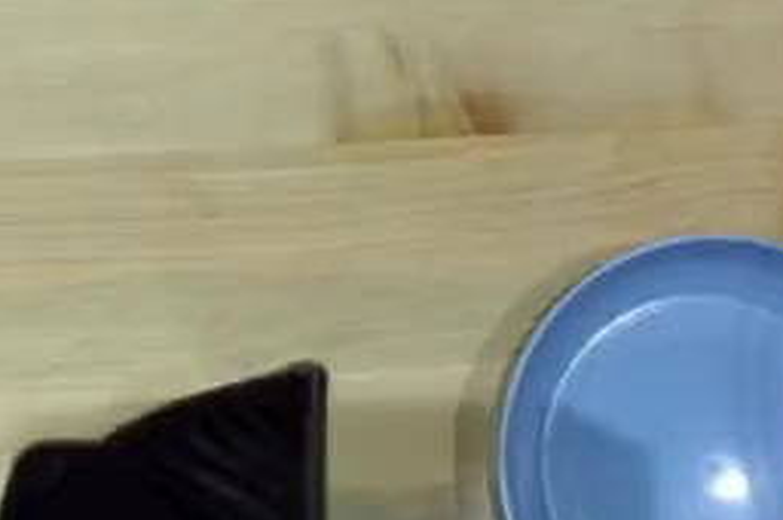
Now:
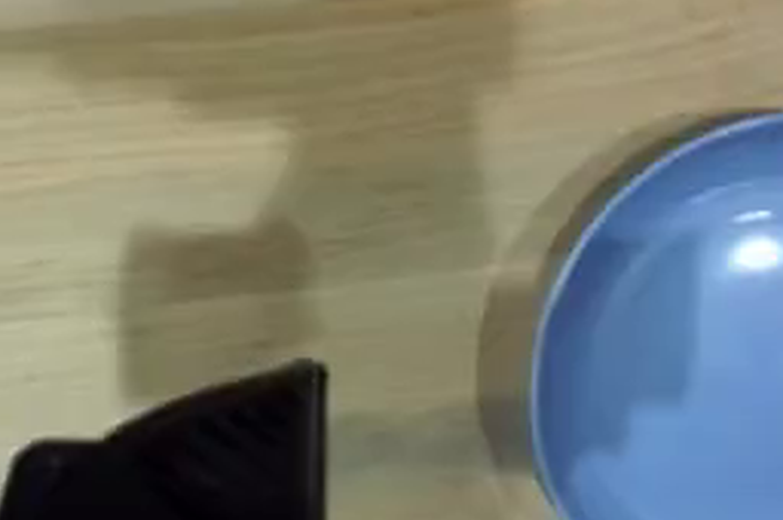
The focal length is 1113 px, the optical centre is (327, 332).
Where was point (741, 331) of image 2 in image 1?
[686, 421]
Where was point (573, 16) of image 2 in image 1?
[527, 164]
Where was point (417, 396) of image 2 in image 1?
[401, 473]
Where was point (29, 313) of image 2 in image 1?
[70, 384]
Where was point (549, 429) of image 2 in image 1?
[518, 507]
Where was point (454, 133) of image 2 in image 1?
[432, 250]
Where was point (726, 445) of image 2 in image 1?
out of view
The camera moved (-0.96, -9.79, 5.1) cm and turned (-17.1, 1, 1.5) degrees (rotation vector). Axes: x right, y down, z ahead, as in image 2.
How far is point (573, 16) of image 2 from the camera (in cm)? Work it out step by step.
In image 1: (527, 164)
Lens distortion: small
Without the rotation = (527, 164) rotated by (17.1, -1, -1.5) degrees = (516, -208)
Shift in y = -208 - 16 = -224 px
Pixels from centre = -208 - 332 = -540 px
Depth = (focal length * move down - pixels from centre * move ahead) / shift = (1113 * (-9.79) - (-540) * 5.1) / (-224) = (-10896.27 - (-2754)) / (-224) = -8142.27 / (-224) = 36.3 cm
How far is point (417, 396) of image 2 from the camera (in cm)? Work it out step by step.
In image 1: (401, 473)
Lens distortion: small
Without the rotation = (401, 473) rotated by (17.1, -1, -1.5) degrees = (381, 136)
Shift in y = 136 - 396 = -260 px
Pixels from centre = 136 - 332 = -196 px
Depth = (focal length * move down - pixels from centre * move ahead) / shift = (1113 * (-9.79) - (-196) * 5.1) / (-260) = (-10896.27 - (-999.6)) / (-260) = -9896.67 / (-260) = 38.1 cm
